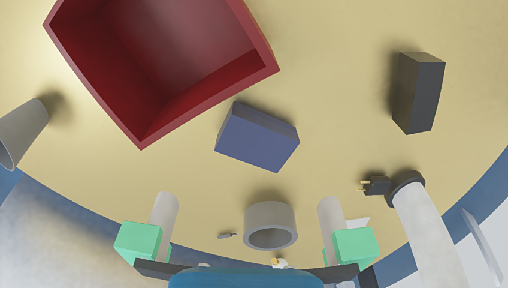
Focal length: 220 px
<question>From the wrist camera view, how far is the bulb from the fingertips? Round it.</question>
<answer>43 cm</answer>
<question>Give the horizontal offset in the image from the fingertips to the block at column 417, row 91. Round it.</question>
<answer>right by 19 cm</answer>
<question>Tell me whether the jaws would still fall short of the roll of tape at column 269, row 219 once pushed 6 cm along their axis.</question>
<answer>yes</answer>
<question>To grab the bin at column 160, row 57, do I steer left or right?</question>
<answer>left</answer>
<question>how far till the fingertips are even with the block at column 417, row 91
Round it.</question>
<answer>11 cm</answer>
